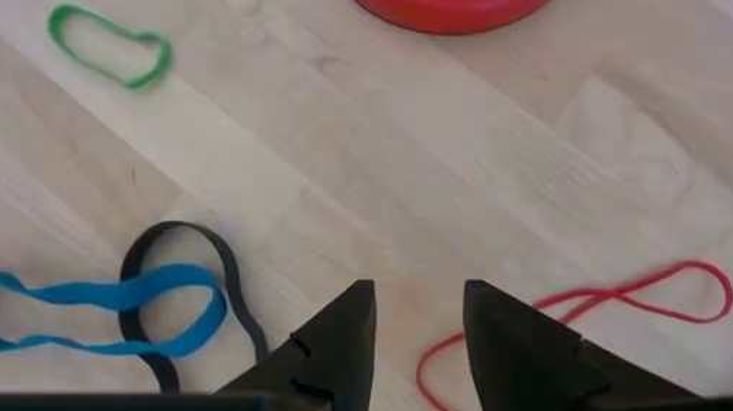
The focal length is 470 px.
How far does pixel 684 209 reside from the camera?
0.658ft

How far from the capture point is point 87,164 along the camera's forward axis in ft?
0.82

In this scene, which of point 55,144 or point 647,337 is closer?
point 647,337

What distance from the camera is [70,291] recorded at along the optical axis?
24.0 centimetres

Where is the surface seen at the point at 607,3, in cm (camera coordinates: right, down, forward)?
(11.2, -9.4, 21.7)

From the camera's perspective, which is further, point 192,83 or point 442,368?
point 192,83

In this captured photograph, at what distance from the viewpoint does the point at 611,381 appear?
6.0cm

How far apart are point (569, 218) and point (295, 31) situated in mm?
162

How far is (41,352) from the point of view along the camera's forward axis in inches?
9.42

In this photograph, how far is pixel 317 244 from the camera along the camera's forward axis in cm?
22.4

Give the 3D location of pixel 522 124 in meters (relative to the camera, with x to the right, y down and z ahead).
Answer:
(0.072, -0.037, 0.216)

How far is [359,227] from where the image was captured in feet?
0.73

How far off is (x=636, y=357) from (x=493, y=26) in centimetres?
16.1

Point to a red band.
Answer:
(605,296)

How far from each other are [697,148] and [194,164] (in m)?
0.23

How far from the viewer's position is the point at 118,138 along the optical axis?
24.9 centimetres

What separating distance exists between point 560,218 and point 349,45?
13.0 centimetres

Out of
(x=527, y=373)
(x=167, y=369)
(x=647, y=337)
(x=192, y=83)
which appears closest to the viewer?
(x=527, y=373)
